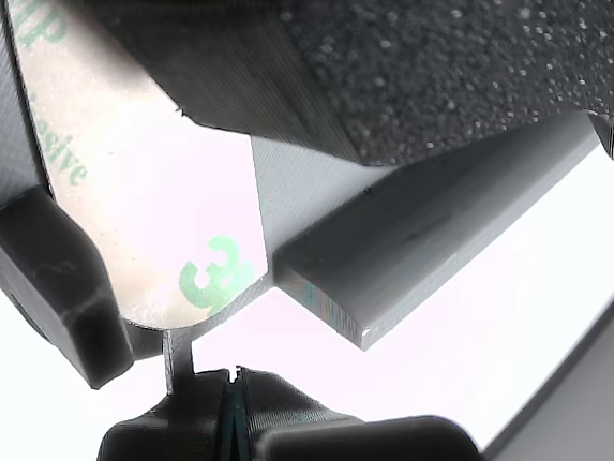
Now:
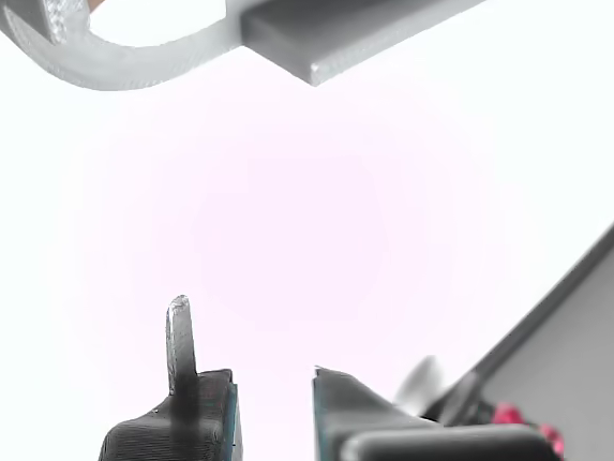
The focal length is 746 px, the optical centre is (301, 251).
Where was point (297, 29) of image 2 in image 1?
[344, 284]
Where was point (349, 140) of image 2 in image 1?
hidden
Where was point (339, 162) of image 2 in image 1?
hidden
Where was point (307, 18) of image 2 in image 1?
[353, 266]
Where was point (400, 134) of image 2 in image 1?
hidden
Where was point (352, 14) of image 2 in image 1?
[402, 256]
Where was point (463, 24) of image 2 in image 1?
hidden
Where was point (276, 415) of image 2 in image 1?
out of view
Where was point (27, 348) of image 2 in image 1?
out of view
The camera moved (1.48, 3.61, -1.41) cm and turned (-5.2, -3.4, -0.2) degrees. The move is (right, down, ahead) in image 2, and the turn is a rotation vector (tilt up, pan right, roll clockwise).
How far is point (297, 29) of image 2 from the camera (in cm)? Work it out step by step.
Match in image 1: (344, 284)
Lens distortion: too large to triangulate
Depth ≈ 13.4 cm
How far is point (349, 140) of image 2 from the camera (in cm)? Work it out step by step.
Match in image 1: hidden, so can't triangulate
Depth ≈ 27.3 cm
